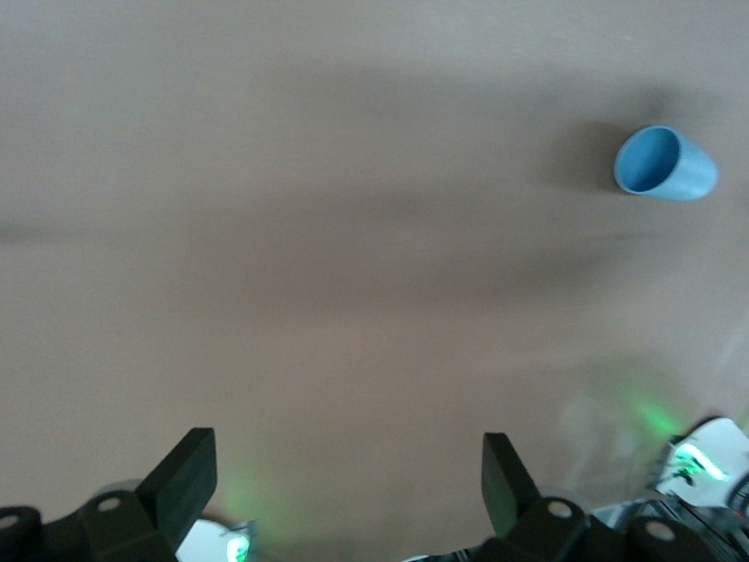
The breadth of the small light-blue tapered plastic cup is about 7.6 centimetres.
The physical length of the small light-blue tapered plastic cup comes to roughly 12.0 centimetres.
From the viewpoint of this photo, the small light-blue tapered plastic cup is 54.2 centimetres away.
